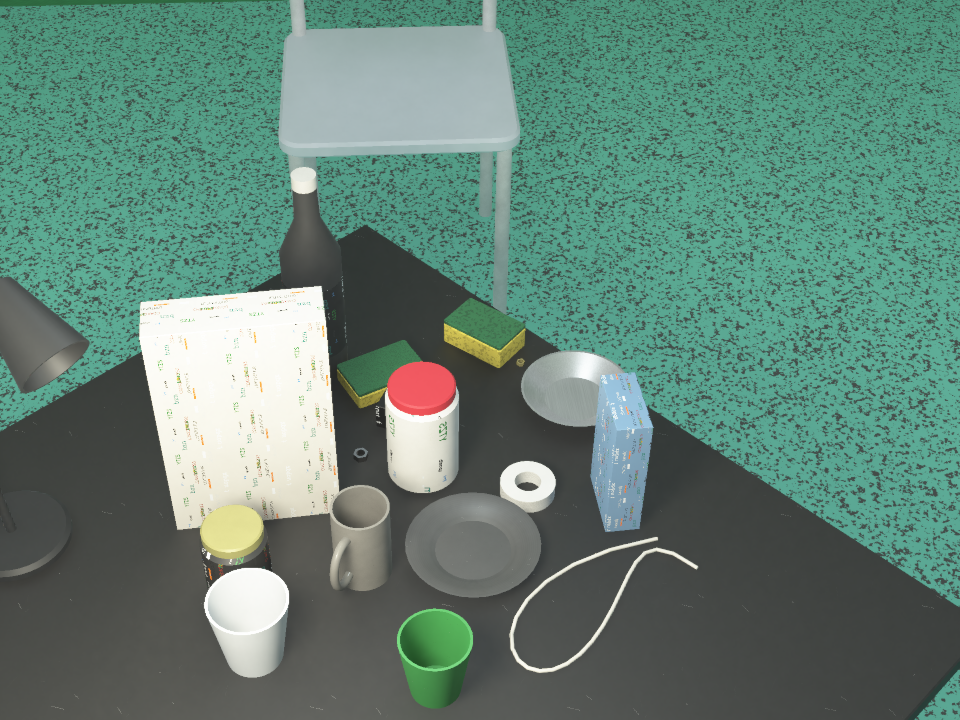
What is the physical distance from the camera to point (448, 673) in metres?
1.413

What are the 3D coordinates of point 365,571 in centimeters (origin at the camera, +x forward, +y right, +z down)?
(155.8, -12.7, 23.4)

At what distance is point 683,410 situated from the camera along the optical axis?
2.688 meters

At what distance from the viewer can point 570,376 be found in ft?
6.033

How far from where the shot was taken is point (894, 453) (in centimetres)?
261.2

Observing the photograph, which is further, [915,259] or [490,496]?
[915,259]

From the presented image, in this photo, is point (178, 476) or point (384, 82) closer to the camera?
point (178, 476)

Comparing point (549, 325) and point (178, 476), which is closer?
point (178, 476)

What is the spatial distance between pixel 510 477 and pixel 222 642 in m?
0.411

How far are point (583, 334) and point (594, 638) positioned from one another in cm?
136.4

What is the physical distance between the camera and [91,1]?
3.810 metres

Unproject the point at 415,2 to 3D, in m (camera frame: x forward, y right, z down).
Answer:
(3.851, -0.176, -0.978)

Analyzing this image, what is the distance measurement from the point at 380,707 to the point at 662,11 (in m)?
2.771

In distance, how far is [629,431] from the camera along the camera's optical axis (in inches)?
60.56

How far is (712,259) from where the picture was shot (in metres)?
3.033

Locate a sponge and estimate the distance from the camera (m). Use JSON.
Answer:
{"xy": [374, 371], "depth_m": 1.808}

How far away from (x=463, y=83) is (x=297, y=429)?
127.9 cm

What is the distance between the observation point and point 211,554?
150.5cm
